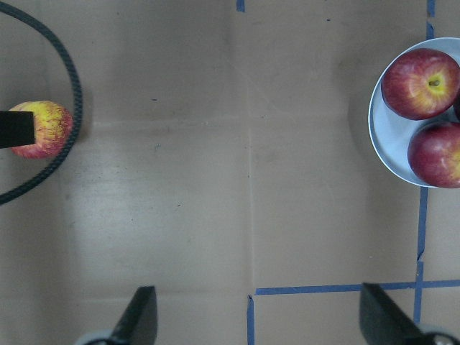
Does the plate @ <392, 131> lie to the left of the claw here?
no
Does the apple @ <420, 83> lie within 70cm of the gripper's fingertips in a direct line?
yes
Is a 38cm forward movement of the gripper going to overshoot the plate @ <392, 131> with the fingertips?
yes
